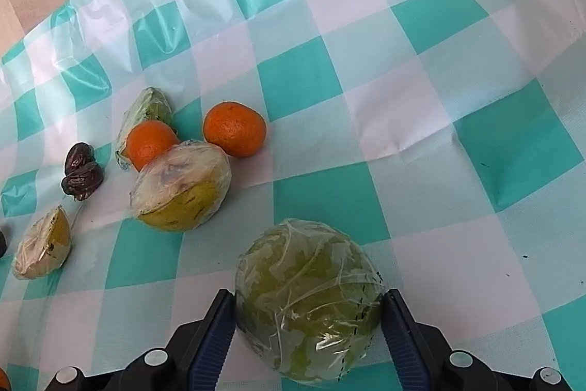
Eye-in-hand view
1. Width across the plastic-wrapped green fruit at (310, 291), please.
55 mm.
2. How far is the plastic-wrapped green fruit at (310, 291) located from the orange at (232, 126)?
121 mm.
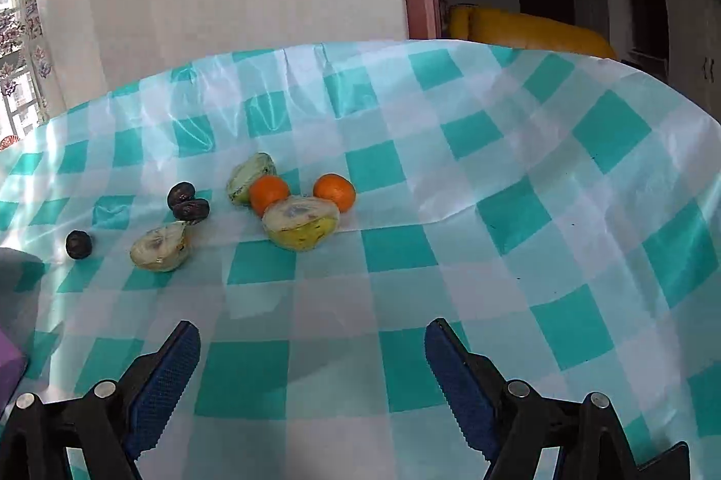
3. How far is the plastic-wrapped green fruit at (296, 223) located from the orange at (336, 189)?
60 mm.
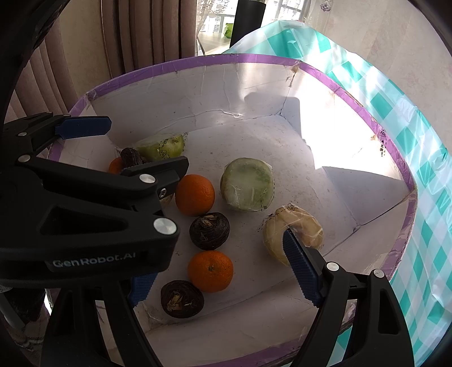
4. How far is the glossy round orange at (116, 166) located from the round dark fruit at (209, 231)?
132 mm.
